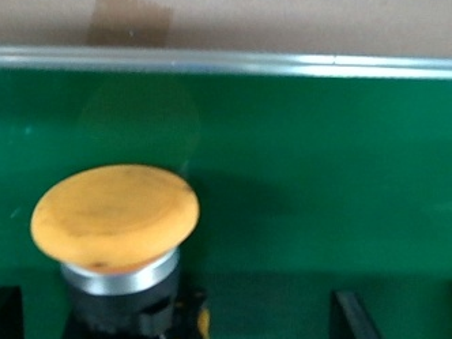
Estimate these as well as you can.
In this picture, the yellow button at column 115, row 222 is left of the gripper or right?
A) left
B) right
A
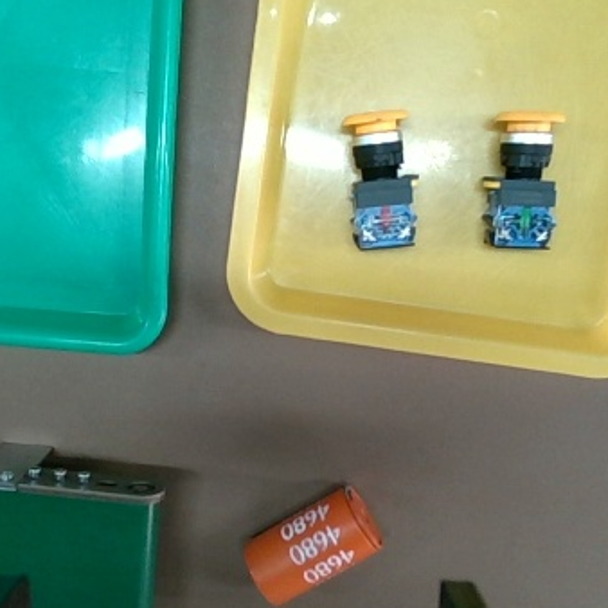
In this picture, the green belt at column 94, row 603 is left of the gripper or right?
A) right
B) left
B
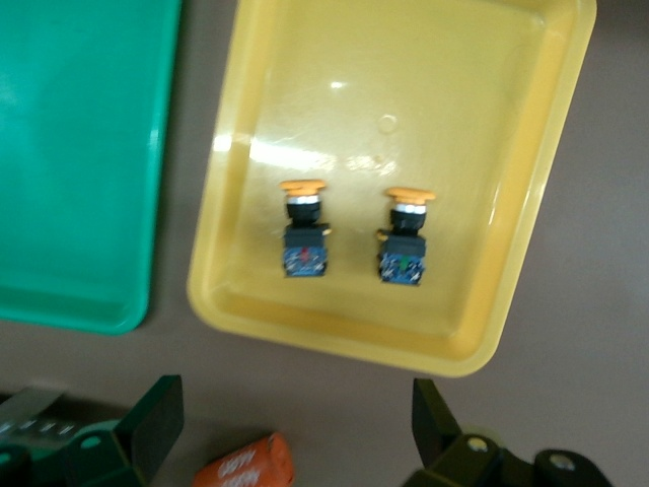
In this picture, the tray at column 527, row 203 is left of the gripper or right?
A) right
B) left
A
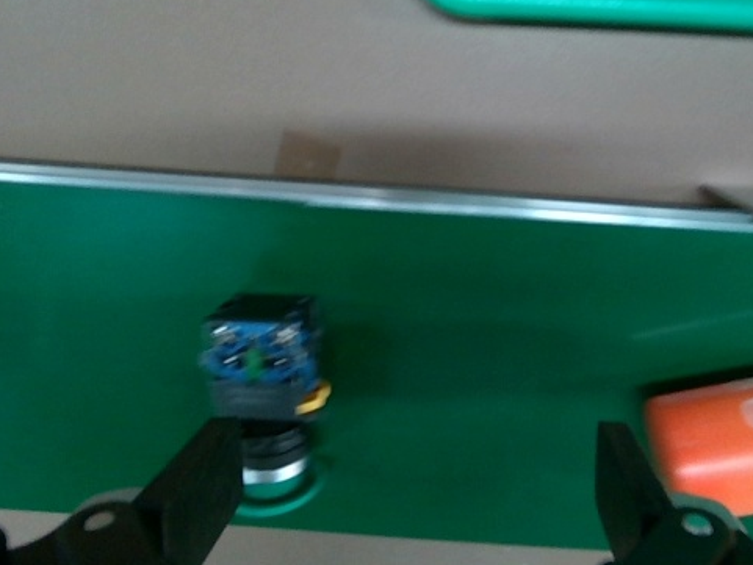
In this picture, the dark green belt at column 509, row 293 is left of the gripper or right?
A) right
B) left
A
